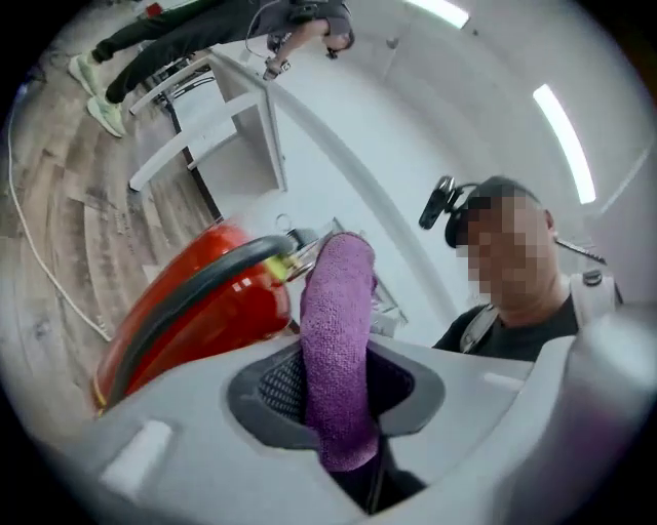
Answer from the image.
Hey, which is nearer the camera, the spot at pixel (x=331, y=348) or the spot at pixel (x=434, y=152)? Answer: spot at pixel (x=331, y=348)
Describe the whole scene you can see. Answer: This is a fisheye view of a room with a wood-look floor, pale walls and bright ceiling lights. A fuzzy purple cloth is in the gripper, with a shiny red object with a black hose beside it. A person in a dark cap is on the right, and another person stands near white furniture at the top.
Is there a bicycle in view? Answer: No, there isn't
Give the depth of the spot at pixel (x=249, y=171) relative to the camera. I need it in centimetres. Leave out the unit. Answer: 130
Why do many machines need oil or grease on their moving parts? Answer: It reduces friction and wear between parts that rub together.
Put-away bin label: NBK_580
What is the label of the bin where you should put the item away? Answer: NBK_580
What distance is the cloth seen at (x=338, y=349) from the camera at (centimetres)? Leave out the unit. Answer: 7
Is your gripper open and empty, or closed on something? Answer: Closed on something
camera to the spot at pixel (x=365, y=152) distance pls
I need it in centimetres. Leave out the unit. Answer: 138
